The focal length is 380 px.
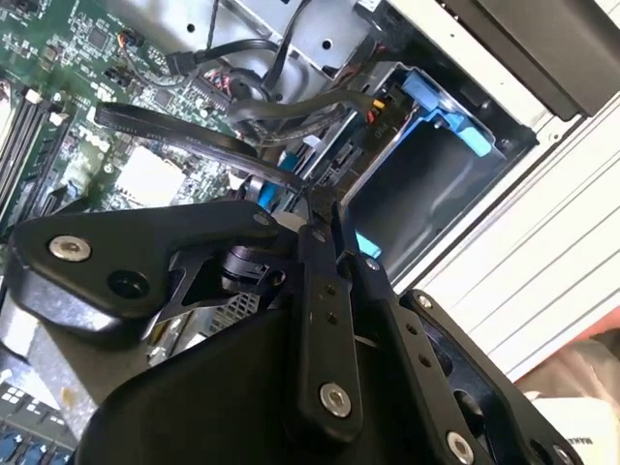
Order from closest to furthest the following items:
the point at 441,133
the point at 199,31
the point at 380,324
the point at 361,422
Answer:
the point at 361,422 < the point at 380,324 < the point at 441,133 < the point at 199,31

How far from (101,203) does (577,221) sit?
42.9cm

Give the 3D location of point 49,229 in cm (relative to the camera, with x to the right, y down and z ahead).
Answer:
(-4.8, 0.0, 7.0)

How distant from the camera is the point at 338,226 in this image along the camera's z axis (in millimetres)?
139

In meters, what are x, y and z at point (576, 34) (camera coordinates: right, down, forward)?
(0.100, -0.073, 0.141)

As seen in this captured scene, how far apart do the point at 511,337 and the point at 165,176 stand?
38.3 centimetres

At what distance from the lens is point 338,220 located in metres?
0.142

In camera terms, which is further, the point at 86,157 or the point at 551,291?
the point at 551,291

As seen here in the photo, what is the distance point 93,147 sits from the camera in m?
0.313

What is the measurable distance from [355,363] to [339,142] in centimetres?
13.0

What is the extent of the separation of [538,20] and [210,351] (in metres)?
0.159

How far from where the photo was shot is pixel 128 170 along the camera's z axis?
31.3cm

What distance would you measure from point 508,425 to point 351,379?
0.040m

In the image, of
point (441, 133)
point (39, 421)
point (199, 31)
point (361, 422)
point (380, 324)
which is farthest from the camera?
point (39, 421)

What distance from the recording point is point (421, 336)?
0.297ft

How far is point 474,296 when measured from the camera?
386 mm

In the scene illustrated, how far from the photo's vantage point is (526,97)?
0.501 ft

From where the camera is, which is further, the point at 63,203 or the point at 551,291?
the point at 551,291

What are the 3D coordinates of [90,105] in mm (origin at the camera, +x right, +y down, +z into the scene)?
(-172, -100, 300)

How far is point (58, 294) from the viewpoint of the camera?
0.206 feet

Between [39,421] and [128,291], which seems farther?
[39,421]

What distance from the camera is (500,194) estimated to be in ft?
0.562

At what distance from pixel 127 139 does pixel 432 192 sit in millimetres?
240
